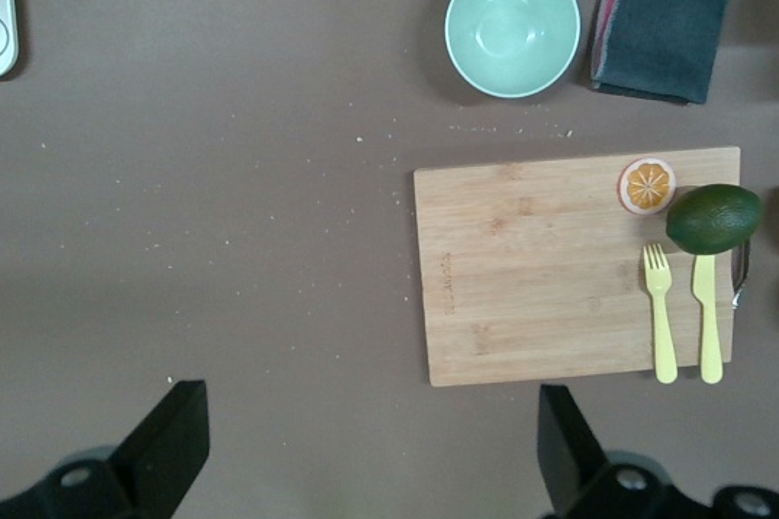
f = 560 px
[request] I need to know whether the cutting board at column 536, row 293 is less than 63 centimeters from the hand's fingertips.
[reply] yes
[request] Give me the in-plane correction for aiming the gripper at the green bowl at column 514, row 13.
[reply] right: 10.8 centimeters, then up: 18.6 centimeters
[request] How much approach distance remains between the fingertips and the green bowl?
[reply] 39.0 centimeters
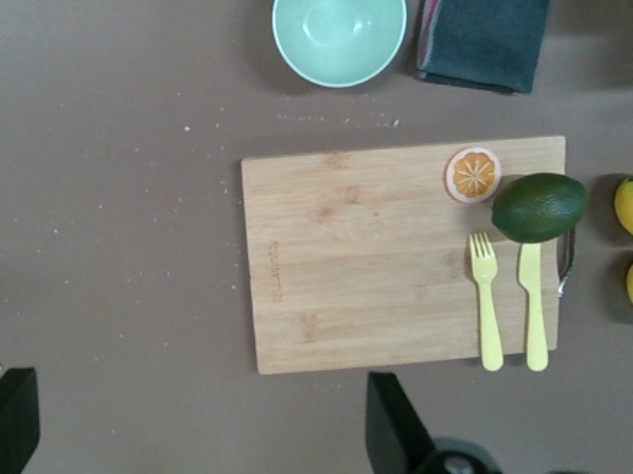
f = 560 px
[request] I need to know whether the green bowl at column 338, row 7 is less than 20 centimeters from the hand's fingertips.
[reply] no
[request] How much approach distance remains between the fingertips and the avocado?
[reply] 34.6 centimeters
